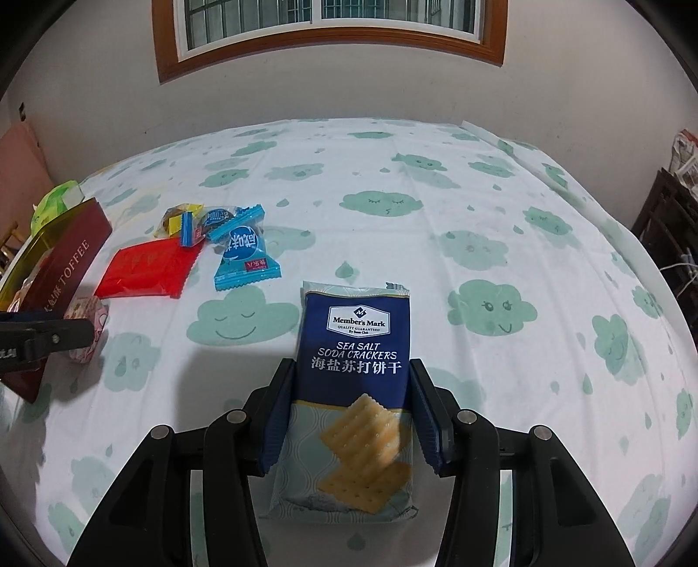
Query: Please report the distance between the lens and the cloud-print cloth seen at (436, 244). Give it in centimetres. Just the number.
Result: 19.0
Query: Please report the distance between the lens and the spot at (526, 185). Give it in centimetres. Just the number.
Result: 27.8
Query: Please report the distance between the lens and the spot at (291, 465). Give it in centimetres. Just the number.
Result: 8.6
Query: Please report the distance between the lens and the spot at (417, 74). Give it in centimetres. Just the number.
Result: 77.6
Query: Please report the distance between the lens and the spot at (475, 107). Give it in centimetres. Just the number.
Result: 84.2
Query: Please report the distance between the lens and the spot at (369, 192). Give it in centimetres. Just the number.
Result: 23.9
